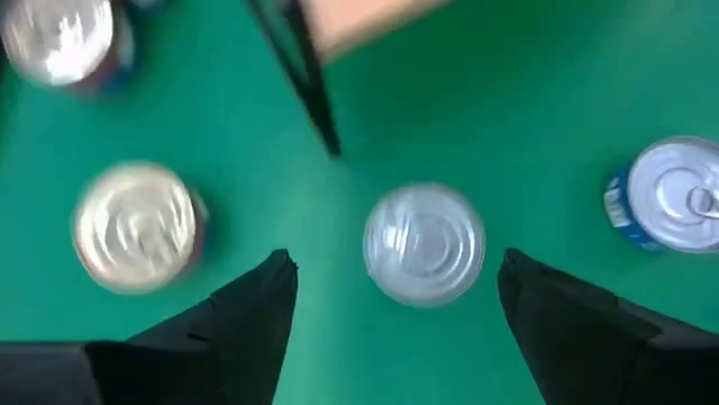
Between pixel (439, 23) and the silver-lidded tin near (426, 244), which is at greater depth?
pixel (439, 23)
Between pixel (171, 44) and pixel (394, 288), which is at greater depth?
pixel (171, 44)
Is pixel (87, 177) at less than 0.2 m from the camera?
No
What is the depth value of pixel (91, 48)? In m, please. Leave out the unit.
0.285
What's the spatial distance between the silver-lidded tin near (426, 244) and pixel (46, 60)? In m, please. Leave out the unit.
0.328
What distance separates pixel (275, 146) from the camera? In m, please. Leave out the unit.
0.309
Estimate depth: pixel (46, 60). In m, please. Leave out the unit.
0.284
